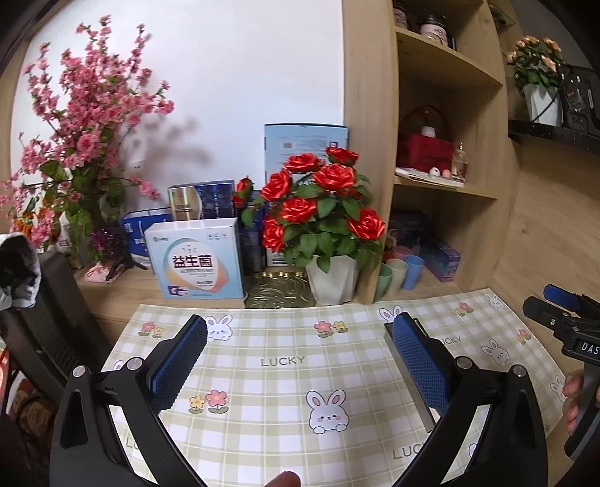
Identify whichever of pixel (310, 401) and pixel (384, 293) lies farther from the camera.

pixel (384, 293)

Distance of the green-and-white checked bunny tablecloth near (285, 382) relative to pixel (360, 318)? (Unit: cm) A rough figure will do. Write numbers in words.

twenty-six centimetres

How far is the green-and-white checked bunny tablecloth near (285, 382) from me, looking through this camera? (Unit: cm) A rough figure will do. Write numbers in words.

forty centimetres

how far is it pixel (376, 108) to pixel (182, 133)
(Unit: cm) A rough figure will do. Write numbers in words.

sixty-seven centimetres

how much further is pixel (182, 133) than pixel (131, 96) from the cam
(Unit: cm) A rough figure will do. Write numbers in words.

twenty-seven centimetres

